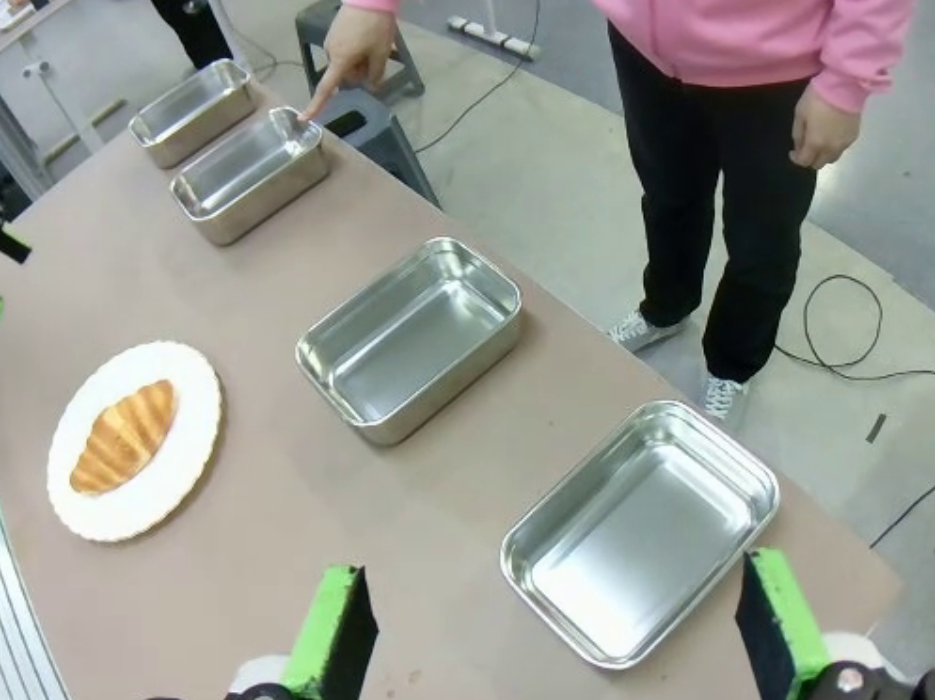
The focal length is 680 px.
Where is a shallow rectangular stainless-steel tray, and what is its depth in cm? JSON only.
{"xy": [629, 542], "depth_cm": 50.7}
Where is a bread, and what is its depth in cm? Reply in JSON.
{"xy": [128, 431], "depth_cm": 57.2}
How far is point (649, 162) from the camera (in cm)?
116.6
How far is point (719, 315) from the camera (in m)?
1.356
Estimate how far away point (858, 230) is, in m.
1.737
